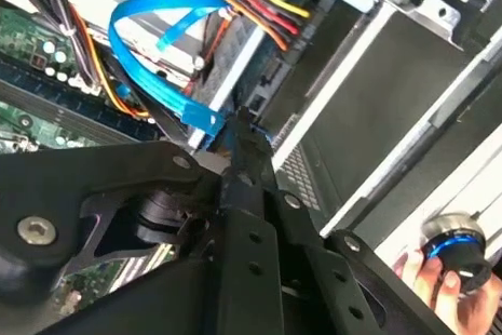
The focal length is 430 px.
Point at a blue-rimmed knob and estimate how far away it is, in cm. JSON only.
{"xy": [455, 245], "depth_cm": 41.0}
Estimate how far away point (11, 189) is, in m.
0.076
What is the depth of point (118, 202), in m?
0.097
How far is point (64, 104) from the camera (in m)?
0.312
